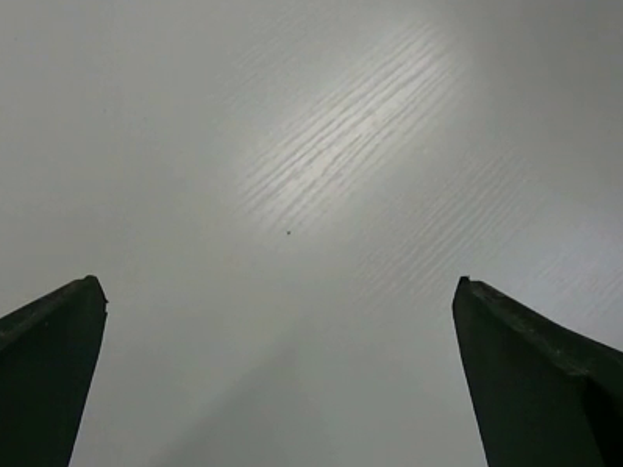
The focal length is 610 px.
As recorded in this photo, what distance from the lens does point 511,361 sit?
0.365 ft

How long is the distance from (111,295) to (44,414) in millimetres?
225

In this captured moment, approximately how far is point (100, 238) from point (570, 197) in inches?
10.91

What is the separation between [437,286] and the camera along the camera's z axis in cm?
35.8

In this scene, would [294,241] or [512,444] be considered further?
[294,241]

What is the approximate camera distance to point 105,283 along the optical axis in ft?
1.094

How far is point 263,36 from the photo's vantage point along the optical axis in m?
0.352

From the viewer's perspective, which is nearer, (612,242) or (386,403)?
(386,403)

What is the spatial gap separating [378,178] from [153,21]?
6.19 inches

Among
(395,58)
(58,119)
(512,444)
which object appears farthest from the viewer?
(395,58)

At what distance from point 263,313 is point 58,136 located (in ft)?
0.490

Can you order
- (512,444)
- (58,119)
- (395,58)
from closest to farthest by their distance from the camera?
(512,444) → (58,119) → (395,58)

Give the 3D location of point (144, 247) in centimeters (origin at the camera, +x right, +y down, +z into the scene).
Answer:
(-9.2, 0.8, 33.7)

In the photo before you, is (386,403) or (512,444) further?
(386,403)

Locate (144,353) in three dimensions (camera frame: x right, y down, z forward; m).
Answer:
(-0.091, 0.066, 0.334)

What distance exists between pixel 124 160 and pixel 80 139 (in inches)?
1.03

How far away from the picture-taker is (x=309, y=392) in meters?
0.346

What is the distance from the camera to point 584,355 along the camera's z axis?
0.095m

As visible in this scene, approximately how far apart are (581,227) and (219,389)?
0.235 m

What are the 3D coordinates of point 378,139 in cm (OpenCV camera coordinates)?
(3.9, -5.5, 35.8)

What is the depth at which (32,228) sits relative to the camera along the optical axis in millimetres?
329

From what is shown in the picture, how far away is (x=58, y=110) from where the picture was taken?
33.4cm

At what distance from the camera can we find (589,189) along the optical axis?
0.374 m
